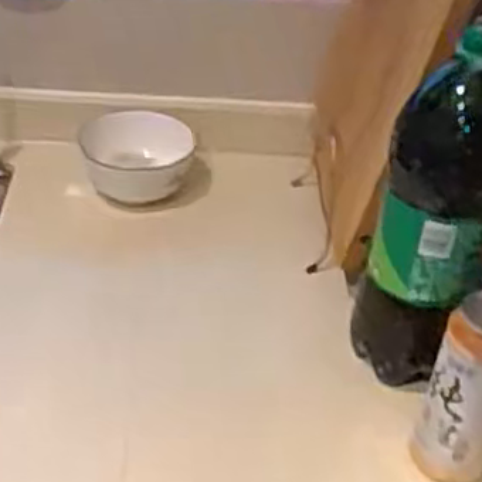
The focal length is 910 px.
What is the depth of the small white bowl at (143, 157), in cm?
101.5
